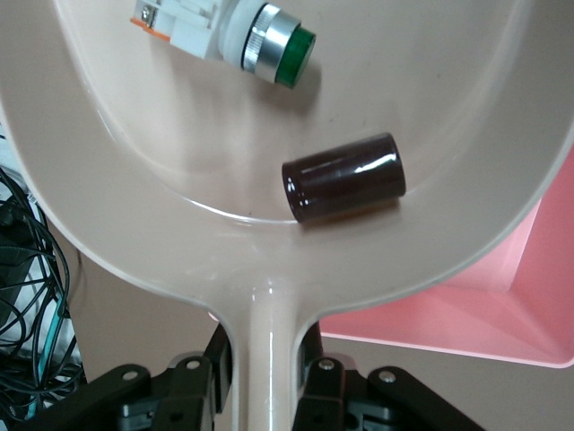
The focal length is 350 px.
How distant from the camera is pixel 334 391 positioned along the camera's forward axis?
3.92 inches

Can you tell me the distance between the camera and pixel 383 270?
0.157 meters

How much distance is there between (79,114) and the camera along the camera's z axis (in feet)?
0.524

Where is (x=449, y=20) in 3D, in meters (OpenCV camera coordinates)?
(0.072, -0.089, 0.154)

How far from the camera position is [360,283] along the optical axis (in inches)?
6.08

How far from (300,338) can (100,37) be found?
0.534 ft

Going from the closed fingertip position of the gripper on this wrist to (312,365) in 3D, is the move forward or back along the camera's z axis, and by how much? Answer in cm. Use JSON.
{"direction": "back", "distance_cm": 4.6}

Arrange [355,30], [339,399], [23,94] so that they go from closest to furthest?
[339,399] < [23,94] < [355,30]

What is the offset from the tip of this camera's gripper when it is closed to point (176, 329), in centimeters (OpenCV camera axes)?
(-13.9, 8.2, 29.2)

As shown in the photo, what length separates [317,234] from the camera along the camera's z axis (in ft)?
0.616

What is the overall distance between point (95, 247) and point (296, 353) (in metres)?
0.092

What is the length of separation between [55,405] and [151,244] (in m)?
0.076

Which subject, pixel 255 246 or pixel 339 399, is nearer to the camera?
pixel 339 399

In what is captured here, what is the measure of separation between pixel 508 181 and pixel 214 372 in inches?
5.50

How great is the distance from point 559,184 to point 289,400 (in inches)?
12.89

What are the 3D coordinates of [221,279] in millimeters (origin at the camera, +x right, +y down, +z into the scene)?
(-31, 27, 158)

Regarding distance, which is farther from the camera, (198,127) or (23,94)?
(198,127)

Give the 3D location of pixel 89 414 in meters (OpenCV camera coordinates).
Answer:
(-0.054, 0.052, 0.092)

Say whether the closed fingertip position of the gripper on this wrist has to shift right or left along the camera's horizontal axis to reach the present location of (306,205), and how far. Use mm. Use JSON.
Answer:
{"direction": "right", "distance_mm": 19}

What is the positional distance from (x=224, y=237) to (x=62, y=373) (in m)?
0.487

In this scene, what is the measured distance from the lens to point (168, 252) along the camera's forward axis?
162mm

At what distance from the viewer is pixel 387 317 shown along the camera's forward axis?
13.08 inches

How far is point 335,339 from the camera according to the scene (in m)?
0.437

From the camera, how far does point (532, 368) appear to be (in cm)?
41.4

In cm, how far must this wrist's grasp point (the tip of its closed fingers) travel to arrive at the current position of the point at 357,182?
9.2

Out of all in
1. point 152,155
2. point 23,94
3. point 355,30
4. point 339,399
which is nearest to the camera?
point 339,399
